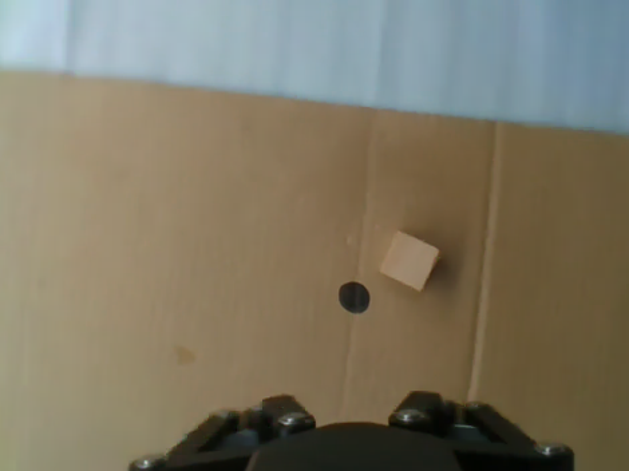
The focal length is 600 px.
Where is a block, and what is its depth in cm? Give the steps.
Location: (414, 256)
Edge pixels: (399, 281), (420, 239)
Apparent span = sqrt((420 - 399)**2 + (281 - 239)**2) = 47 px
Actual span ~ 3.1 cm
Distance from the camera = focal length * actual span / apparent span = 600 * 3.1 / 47 = 39.6 cm
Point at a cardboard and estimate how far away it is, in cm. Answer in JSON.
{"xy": [161, 216], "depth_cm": 41.3}
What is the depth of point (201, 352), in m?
0.413
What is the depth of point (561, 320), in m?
0.420
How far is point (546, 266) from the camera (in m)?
0.421
